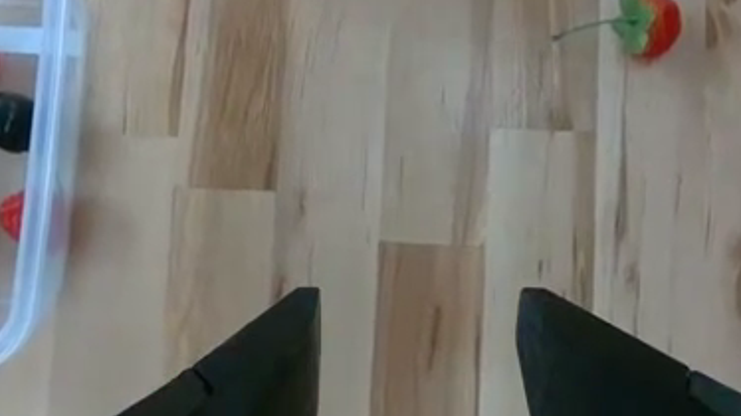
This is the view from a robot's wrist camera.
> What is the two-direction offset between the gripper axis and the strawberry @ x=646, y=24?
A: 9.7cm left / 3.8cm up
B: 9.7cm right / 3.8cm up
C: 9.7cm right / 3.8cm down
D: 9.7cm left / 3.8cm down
B
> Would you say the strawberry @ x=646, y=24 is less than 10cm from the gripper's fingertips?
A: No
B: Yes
A
